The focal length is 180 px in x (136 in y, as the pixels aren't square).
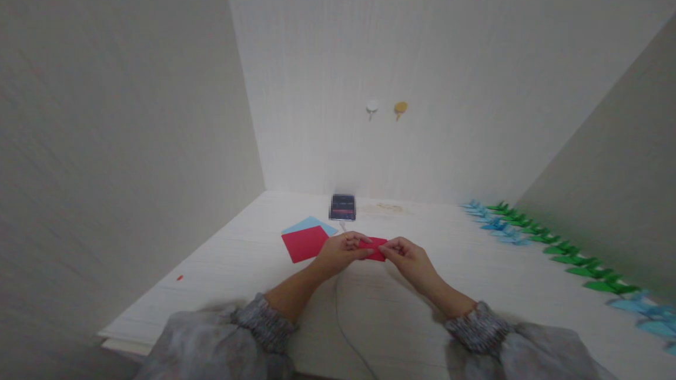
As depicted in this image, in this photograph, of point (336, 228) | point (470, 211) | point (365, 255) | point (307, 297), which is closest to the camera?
point (307, 297)

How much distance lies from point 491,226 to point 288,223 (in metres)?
0.564

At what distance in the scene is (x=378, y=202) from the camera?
63.4 cm

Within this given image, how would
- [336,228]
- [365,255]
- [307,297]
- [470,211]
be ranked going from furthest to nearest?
[470,211], [336,228], [365,255], [307,297]

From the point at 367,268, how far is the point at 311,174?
402 millimetres

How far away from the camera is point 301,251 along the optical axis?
41.1 cm

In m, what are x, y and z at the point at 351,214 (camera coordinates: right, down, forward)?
(0.039, 0.093, 0.544)

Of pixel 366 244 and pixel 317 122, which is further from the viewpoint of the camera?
pixel 317 122

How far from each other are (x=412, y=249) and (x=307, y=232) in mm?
250

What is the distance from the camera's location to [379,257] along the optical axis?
1.130 feet

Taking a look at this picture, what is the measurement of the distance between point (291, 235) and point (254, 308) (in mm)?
221

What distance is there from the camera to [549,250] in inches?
18.24

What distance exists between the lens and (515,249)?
1.522ft

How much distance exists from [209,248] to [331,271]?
29.4 cm

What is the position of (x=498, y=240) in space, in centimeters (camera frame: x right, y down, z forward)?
(40.0, 16.6, 49.0)

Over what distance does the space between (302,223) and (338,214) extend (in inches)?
4.19

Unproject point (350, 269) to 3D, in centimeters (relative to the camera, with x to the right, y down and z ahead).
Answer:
(2.3, 20.1, 36.5)

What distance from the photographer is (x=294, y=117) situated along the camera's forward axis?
0.509m

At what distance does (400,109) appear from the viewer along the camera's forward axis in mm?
458

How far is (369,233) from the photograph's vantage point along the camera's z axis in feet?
1.589

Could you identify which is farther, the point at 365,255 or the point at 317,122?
the point at 317,122

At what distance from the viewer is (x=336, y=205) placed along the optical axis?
1.903 feet

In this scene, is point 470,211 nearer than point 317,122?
No
